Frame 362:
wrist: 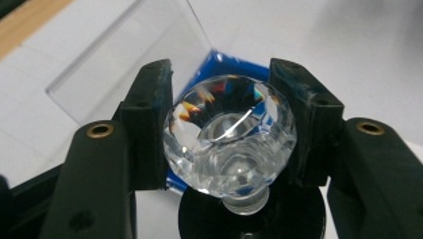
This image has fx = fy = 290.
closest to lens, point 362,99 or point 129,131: point 129,131
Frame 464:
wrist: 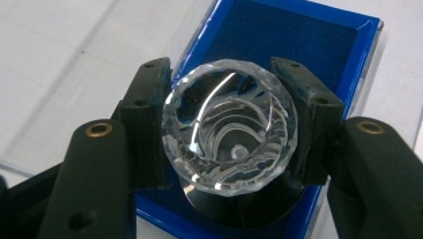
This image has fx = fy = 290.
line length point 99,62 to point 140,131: 4.5 inches
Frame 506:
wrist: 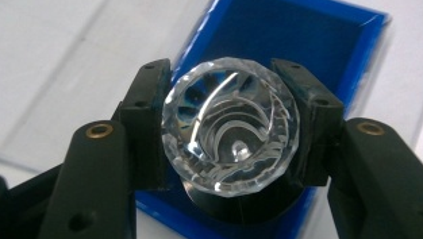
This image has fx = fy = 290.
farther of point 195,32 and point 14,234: point 195,32
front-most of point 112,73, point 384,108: point 384,108
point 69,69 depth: 6.8 inches
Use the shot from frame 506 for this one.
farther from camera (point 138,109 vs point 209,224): point 209,224
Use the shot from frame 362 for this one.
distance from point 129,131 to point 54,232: 1.4 inches
